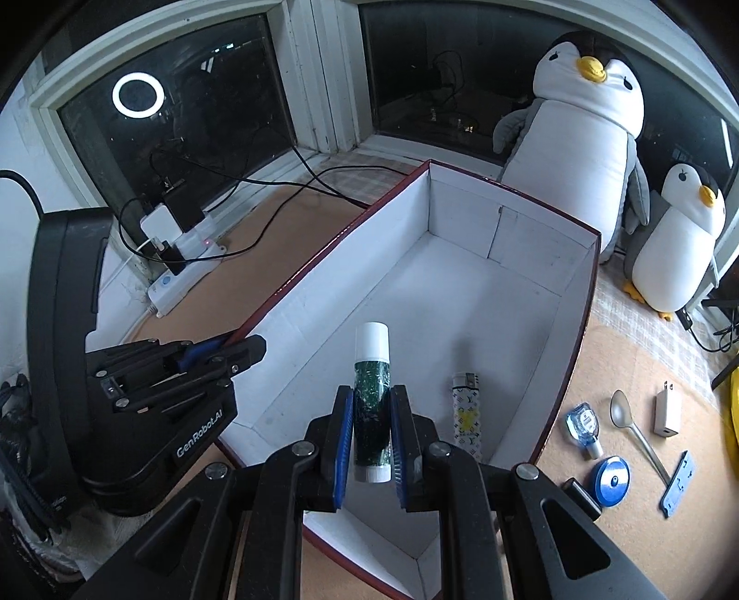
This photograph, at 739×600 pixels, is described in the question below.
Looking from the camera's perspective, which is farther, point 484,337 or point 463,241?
point 463,241

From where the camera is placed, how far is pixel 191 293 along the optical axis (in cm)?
33.7

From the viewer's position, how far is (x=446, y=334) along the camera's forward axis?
26.8 cm

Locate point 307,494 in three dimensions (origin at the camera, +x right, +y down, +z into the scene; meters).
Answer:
(-0.016, 0.045, 0.063)

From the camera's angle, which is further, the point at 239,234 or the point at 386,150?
the point at 386,150

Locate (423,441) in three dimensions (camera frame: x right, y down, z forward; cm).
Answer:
(1.6, 3.8, 8.2)

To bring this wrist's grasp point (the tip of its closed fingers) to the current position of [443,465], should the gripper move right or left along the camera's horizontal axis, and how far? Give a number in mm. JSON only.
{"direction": "right", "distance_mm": 19}

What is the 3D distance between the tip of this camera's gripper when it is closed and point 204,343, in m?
0.113

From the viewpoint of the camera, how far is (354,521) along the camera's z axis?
0.579 ft

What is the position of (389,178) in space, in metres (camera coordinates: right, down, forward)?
(0.031, -0.234, 0.429)

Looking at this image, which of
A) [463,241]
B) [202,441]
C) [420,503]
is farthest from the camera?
[463,241]

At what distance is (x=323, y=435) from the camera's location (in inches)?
3.40

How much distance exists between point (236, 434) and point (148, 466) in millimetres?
128

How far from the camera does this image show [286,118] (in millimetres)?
428

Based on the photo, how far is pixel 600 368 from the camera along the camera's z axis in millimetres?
228

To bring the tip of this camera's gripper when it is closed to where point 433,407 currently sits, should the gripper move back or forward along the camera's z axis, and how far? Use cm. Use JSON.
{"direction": "forward", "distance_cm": 10.4}

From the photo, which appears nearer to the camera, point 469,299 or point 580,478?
point 580,478

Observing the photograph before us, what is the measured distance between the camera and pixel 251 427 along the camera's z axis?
0.763ft

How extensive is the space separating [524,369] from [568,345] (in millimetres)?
90

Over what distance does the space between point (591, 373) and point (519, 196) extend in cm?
19.4

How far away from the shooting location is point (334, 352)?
0.268 metres

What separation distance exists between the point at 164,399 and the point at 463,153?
522 mm

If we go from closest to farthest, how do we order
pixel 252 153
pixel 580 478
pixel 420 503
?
pixel 420 503
pixel 580 478
pixel 252 153

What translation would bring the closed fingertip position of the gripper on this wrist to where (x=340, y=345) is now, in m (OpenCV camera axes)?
(-0.030, -0.013, 0.142)

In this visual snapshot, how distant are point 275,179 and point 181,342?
1.319 ft

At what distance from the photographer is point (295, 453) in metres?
0.074

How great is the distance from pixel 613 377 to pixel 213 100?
25.95 inches
